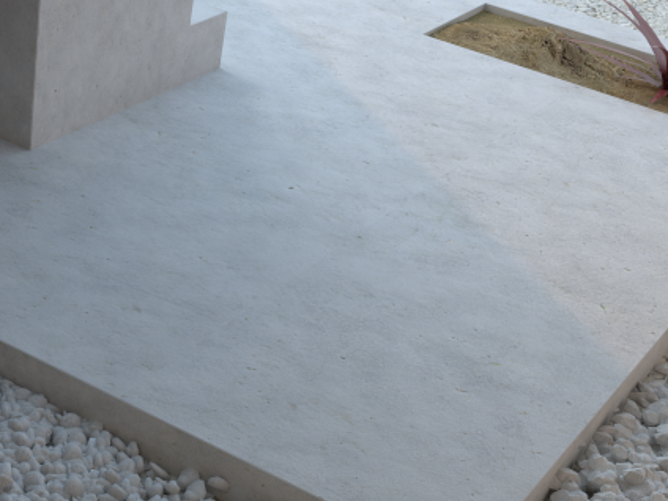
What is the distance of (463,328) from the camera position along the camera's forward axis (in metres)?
3.26

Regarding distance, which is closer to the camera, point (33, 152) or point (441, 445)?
point (441, 445)

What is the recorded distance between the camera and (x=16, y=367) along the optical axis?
2.87m

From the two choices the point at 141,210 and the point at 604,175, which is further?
the point at 604,175

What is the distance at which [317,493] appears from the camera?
8.50ft

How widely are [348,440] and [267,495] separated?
22cm

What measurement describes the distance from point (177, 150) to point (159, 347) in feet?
3.39

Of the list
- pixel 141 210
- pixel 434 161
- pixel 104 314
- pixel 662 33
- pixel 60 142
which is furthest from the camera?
pixel 662 33

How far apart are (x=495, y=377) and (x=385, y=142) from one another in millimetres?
1239

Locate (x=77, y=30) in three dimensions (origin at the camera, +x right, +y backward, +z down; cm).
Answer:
(-68, -371, -58)

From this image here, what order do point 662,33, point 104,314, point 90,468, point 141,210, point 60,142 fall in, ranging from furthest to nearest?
point 662,33 → point 60,142 → point 141,210 → point 104,314 → point 90,468

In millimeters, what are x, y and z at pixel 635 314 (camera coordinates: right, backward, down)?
(723, -3467, 159)

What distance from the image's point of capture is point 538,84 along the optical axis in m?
4.82

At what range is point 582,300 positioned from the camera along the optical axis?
3.49 metres

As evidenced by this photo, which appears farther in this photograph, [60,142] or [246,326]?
[60,142]

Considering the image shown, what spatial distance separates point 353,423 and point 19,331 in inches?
28.8

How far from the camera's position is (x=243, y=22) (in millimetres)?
4886

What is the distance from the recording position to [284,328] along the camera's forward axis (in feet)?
10.2

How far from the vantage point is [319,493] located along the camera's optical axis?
2.59 m

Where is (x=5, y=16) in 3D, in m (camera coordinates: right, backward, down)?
(-0.84, -3.59, -0.60)

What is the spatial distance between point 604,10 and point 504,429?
3542mm

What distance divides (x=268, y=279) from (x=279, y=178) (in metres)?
0.57

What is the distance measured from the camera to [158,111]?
409 cm
